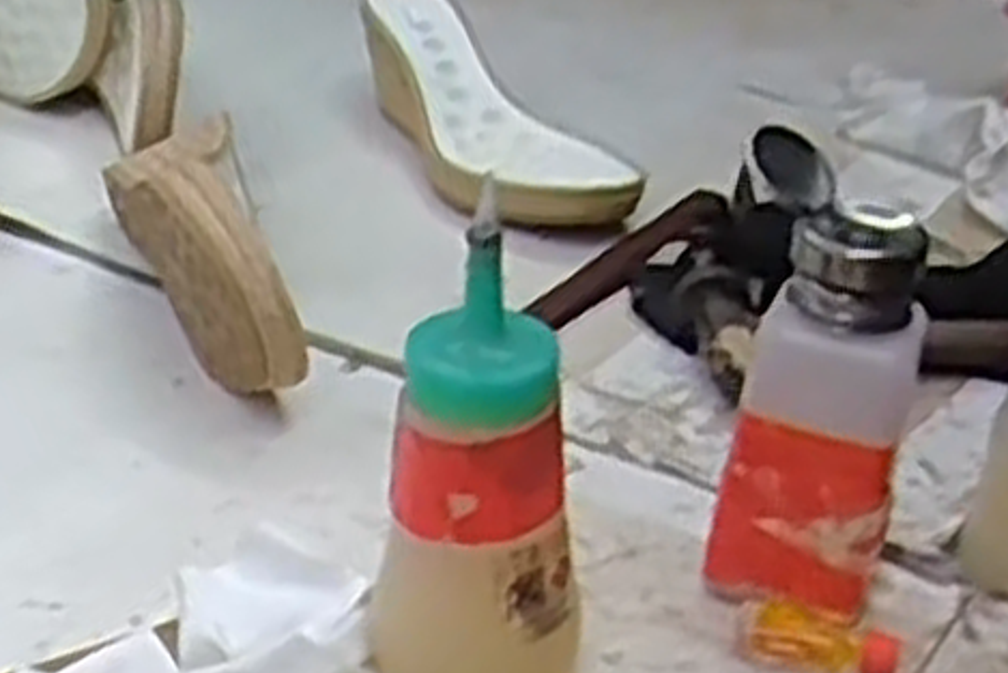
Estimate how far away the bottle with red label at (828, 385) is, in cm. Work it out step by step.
Edges: (871, 201), (784, 602)
Physical size ≈ 13.6 cm
Size in the image = √((871 - 784)² + (602 - 201)²) = 410 px
Focal length ≈ 1630 px
Distance from the camera = focal length × physical size / size in the image = 1630 × 13.6 / 410 = 54.1 cm
